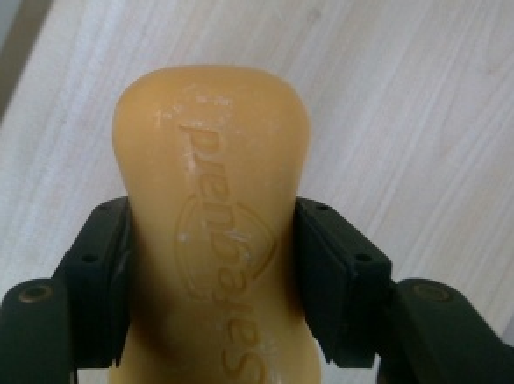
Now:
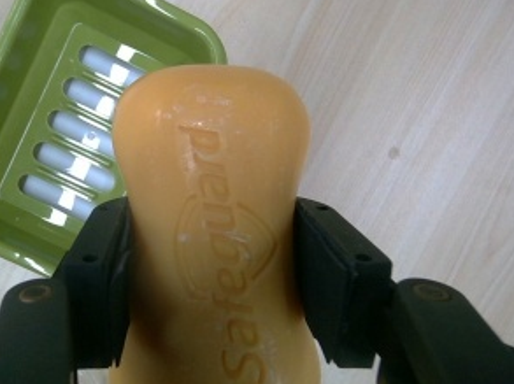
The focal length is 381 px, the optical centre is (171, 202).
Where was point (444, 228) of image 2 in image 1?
[384, 120]
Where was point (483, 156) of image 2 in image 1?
[432, 23]
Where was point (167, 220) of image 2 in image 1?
moved
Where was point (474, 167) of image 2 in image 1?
[421, 37]
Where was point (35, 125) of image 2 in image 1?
out of view
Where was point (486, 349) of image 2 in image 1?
on the gripper
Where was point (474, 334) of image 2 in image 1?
on the gripper
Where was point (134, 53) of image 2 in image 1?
out of view
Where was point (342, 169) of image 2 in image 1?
[245, 38]
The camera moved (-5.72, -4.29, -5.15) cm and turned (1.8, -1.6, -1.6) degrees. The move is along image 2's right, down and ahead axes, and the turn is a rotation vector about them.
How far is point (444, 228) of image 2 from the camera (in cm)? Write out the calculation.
Match in image 1: (384, 120)
Lens distortion: small
Without the rotation = (384, 120) rotated by (-1.8, 1.6, 1.6) degrees = (399, 137)
Disparity in y = 137 - 228 = -91 px
Pixels from centre = 137 - 202 = -65 px
Depth = (focal length * move down - pixels from centre * move ahead) / disparity = (381 * (-4.29) - (-65) * (-5.15)) / (-91) = (-1634.49 - 334.75) / (-91) = -1969.24 / (-91) = 21.6 cm
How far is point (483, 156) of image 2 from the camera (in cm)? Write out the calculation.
Match in image 1: (432, 23)
Lens distortion: small
Without the rotation = (432, 23) rotated by (-1.8, 1.6, 1.6) degrees = (449, 42)
Disparity in y = 42 - 156 = -114 px
Pixels from centre = 42 - 202 = -160 px
Depth = (focal length * move down - pixels from centre * move ahead) / disparity = (381 * (-4.29) - (-160) * (-5.15)) / (-114) = (-1634.49 - 824) / (-114) = -2458.49 / (-114) = 21.6 cm
